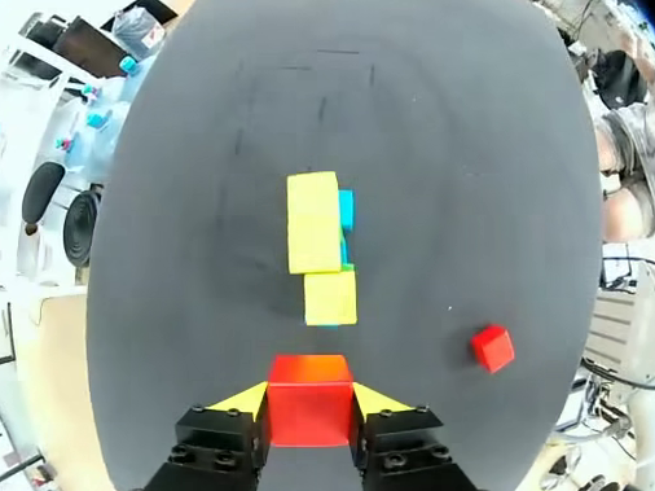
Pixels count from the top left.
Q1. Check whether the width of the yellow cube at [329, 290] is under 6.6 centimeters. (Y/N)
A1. Y

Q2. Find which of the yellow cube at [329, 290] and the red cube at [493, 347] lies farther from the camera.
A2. red cube

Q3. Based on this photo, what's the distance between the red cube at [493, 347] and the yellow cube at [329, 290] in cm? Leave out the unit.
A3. 16.5

